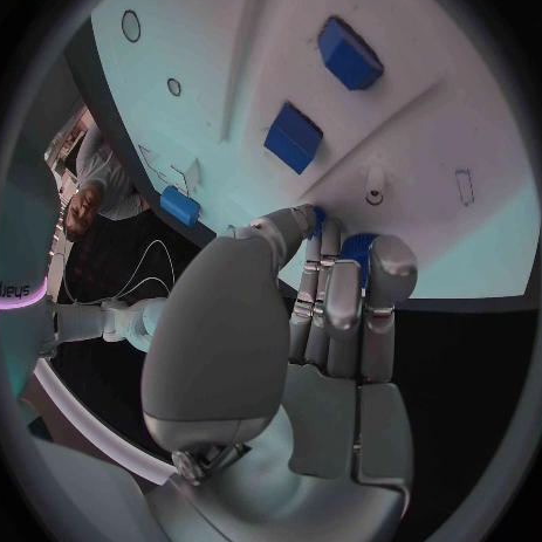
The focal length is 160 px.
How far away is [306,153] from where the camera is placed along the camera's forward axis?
0.06 meters

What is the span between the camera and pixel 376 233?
105 millimetres

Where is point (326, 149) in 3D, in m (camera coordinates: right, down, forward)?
(0.028, -0.050, 0.069)

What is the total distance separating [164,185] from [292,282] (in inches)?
11.10

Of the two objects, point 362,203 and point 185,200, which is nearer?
point 362,203

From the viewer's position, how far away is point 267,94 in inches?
2.25

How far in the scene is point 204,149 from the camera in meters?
0.12

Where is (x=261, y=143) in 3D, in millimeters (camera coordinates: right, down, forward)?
(-6, -62, 85)

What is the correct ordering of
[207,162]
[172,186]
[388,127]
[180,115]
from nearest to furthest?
[388,127] → [180,115] → [207,162] → [172,186]

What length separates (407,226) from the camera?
8.2 centimetres

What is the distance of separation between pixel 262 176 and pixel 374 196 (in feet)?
0.26

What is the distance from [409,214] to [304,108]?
8.0 cm

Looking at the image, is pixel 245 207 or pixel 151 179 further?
pixel 151 179

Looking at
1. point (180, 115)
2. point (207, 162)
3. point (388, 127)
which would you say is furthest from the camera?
point (207, 162)

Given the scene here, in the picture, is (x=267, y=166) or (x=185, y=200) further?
(x=185, y=200)

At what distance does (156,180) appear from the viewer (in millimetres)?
231

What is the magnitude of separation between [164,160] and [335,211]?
166mm

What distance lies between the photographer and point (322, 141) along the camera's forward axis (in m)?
0.07

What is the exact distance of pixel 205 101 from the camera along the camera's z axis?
0.07 m

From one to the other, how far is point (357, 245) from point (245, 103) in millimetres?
110

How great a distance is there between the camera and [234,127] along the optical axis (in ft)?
0.29

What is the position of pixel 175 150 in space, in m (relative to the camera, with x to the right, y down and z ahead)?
(-0.095, -0.095, 0.123)

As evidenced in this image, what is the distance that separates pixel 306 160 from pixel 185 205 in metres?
0.21
